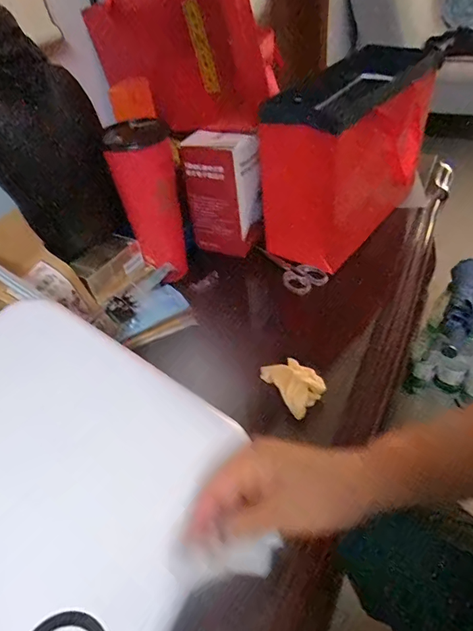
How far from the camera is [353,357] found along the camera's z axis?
1117 millimetres

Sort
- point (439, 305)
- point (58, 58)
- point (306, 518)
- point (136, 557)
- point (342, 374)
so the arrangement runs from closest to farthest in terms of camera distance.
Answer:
point (306, 518) → point (136, 557) → point (58, 58) → point (439, 305) → point (342, 374)

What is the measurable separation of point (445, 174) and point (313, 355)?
0.553 m

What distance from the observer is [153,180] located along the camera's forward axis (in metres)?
0.647

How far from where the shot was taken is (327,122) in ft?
3.364

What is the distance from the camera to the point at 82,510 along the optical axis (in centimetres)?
34.3

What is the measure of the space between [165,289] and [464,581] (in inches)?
19.61

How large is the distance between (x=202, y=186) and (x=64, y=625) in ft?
1.907

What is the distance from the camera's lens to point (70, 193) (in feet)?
2.023

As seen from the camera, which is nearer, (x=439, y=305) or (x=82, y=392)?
(x=82, y=392)

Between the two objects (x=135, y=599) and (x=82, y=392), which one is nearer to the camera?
(x=135, y=599)

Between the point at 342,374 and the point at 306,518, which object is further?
the point at 342,374

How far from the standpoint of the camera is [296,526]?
300mm

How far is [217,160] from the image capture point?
65.7 cm

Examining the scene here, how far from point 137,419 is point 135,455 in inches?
1.17

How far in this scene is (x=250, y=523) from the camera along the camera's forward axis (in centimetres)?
30.4

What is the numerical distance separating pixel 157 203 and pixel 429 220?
0.558 m

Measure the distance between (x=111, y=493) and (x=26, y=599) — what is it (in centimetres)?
8.6

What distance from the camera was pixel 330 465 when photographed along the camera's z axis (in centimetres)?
31.1

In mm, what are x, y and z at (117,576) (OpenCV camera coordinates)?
(-90, 198, 329)

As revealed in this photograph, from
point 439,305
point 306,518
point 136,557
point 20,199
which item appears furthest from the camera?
point 439,305

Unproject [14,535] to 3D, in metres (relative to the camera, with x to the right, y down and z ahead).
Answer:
(-0.163, 0.162, 0.320)

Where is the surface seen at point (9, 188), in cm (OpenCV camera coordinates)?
(-31.0, -17.4, 59.5)
